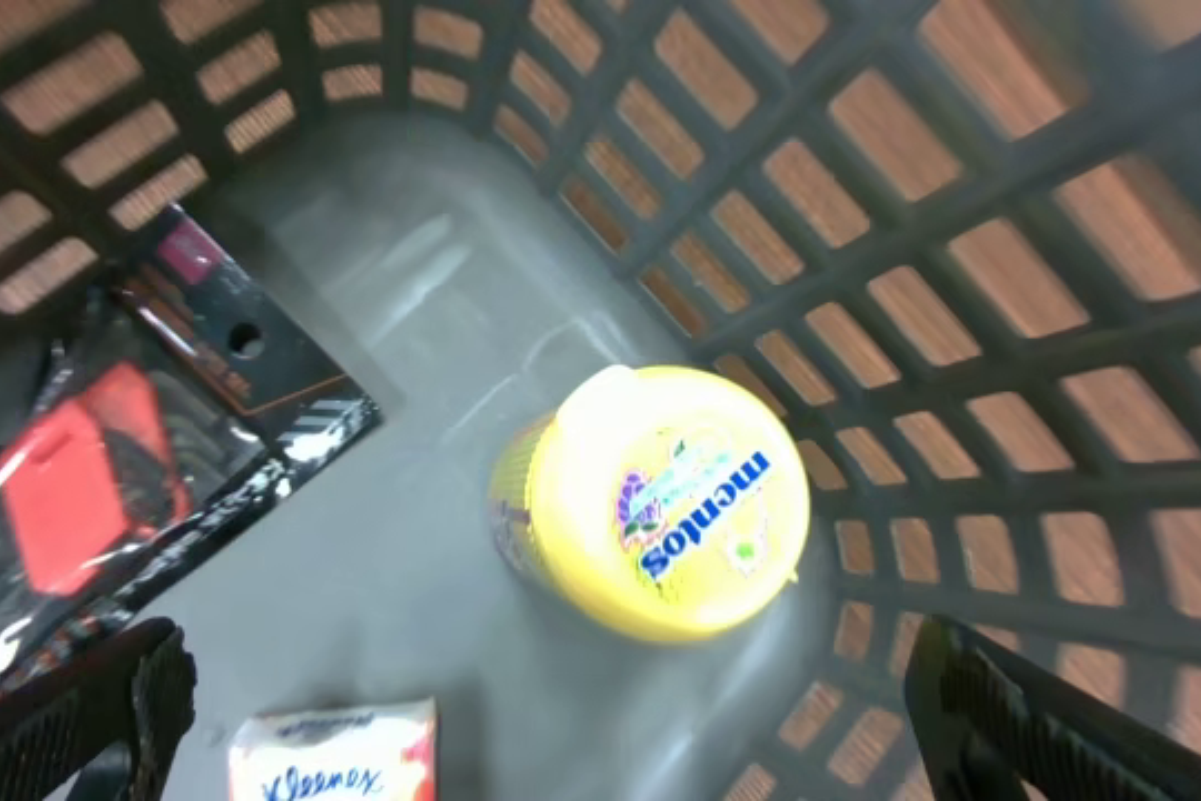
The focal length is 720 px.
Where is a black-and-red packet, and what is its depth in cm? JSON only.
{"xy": [83, 481], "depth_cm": 18.2}
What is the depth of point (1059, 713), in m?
0.068
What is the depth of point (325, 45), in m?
0.182
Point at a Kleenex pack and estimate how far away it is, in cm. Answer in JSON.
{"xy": [339, 764], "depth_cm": 18.6}
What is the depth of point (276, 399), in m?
0.199
